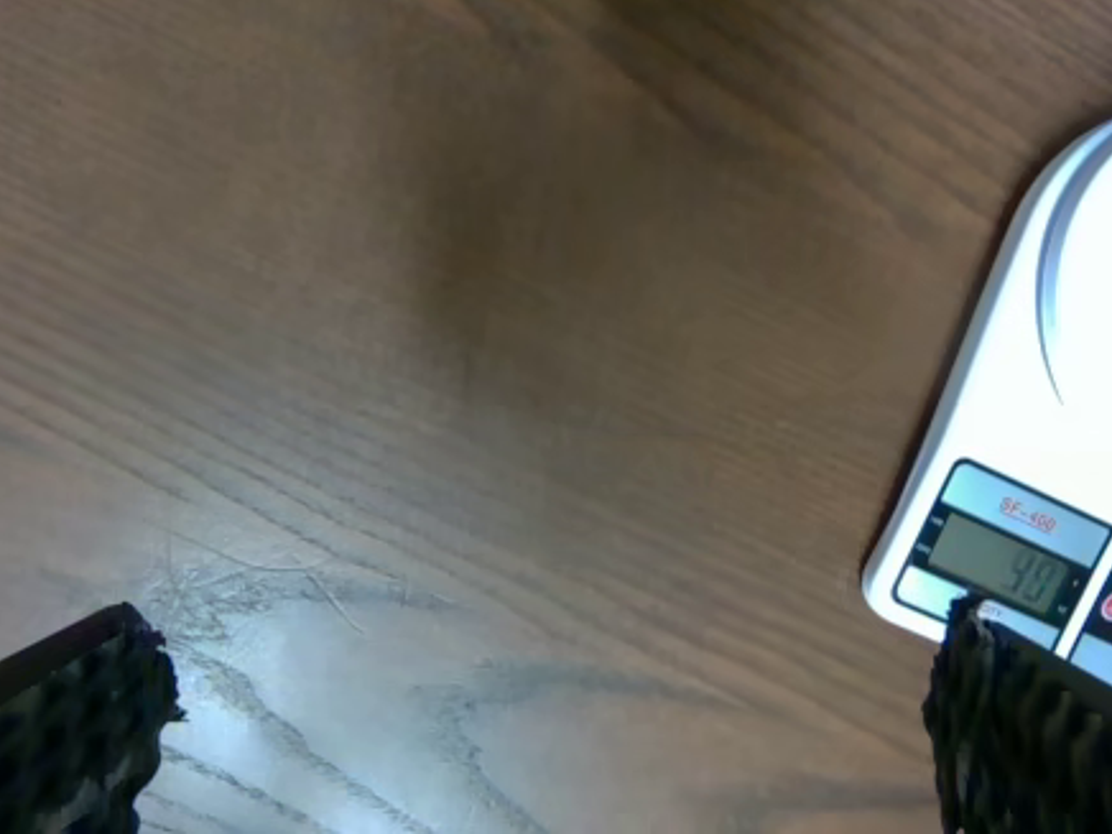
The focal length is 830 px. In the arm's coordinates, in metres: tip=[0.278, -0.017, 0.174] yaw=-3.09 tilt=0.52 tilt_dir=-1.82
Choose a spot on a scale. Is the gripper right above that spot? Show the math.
Scale: at (1097, 511)
Going straight down, the gripper lands at: (459, 499)
Gap right in the image: about 0.221 m
Gap up in the image: about -0.003 m
Image right, in the arm's axes = (cos(yaw), sin(yaw)) = (cos(-3.09), sin(-3.09)) = (-0.999, -0.052)
Image up, in the arm's axes = (-sin(yaw), cos(yaw)) = (0.052, -0.999)
Move = gap right * image right + gap up * image up = 0.221 * (-0.999, -0.052) + (-0.003) * (0.052, -0.999) = (-0.221, -0.008) m
Goal = tip + move = (0.278, -0.017) + (-0.221, -0.008) = (0.057, -0.025) m
Length of the move = sqrt((-0.221)^2 + (-0.008)^2) = 0.221 m
Lined up (within 0.02 m)? 0.221 >= 0.02, so no
